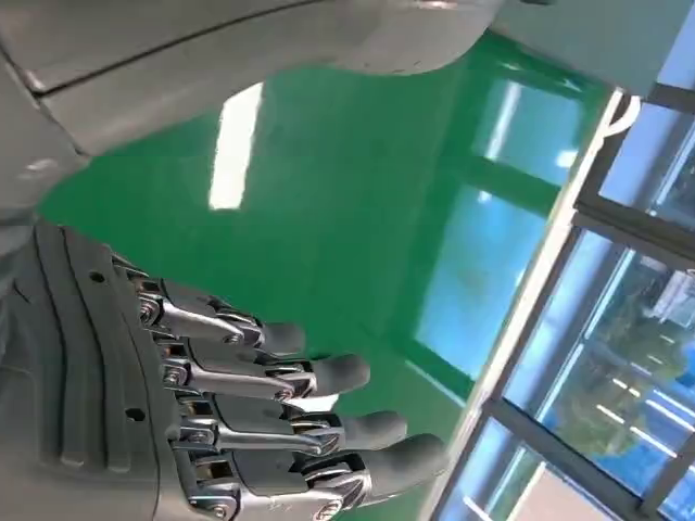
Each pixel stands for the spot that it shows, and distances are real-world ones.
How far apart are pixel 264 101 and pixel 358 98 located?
3.12 inches

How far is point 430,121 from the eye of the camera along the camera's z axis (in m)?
0.40

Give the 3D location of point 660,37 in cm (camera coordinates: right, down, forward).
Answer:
(35.8, -25.6, 53.5)

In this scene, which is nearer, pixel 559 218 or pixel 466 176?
pixel 466 176

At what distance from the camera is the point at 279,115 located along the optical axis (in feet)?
0.98

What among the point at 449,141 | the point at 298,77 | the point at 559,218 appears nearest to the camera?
the point at 298,77

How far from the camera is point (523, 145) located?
54.6cm

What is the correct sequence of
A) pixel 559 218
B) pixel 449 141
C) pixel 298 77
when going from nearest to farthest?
1. pixel 298 77
2. pixel 449 141
3. pixel 559 218

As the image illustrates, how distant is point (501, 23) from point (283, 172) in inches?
7.73

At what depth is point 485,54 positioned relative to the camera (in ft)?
1.35

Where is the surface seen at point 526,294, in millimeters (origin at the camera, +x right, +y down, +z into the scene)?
(312, 60, 821)

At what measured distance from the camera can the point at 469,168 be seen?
488 mm

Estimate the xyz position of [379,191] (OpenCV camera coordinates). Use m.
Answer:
(0.027, -0.059, 0.405)

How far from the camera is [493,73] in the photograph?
1.421 ft

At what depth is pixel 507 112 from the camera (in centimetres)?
48.4

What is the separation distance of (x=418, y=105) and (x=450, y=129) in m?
0.06

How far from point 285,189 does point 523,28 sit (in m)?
0.23

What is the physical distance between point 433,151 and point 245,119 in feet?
0.67

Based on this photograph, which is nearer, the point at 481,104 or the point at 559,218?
the point at 481,104

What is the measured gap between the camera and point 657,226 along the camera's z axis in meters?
2.27

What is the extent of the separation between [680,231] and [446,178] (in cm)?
228.1

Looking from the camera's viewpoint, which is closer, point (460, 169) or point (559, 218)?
point (460, 169)

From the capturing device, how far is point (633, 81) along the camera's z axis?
1.808 feet
